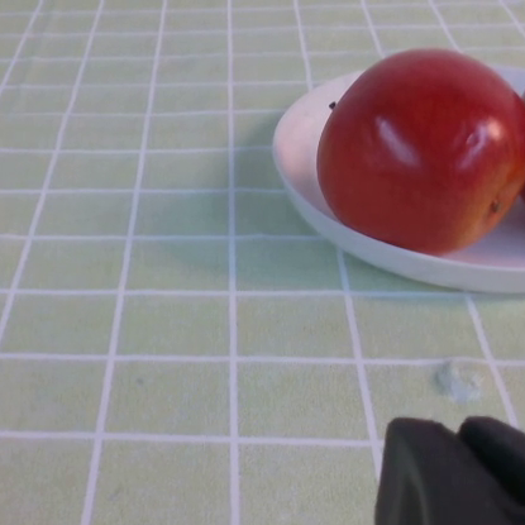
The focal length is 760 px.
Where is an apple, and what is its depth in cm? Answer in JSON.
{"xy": [428, 146], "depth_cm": 28.4}
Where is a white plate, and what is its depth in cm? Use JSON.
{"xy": [518, 258], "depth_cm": 32.7}
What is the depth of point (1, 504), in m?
0.254
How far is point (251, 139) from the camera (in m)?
0.420
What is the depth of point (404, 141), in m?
0.288
